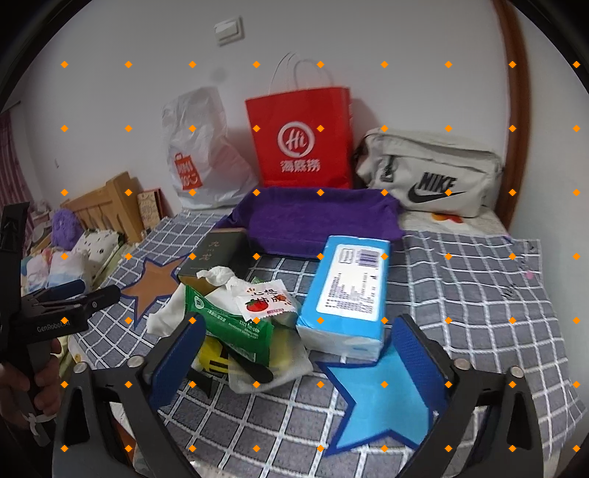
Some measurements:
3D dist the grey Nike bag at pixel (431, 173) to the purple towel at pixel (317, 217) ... 27 cm
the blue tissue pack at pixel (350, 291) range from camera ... 24 cm
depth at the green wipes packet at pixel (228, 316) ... 22 cm
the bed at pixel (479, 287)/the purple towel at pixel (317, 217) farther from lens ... the purple towel
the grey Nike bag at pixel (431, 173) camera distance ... 41 cm
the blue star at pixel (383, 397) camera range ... 19 cm
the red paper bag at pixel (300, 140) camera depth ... 47 cm
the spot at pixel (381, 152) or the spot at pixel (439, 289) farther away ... the spot at pixel (381, 152)
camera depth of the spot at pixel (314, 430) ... 17 cm
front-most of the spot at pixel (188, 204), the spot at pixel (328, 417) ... the spot at pixel (328, 417)
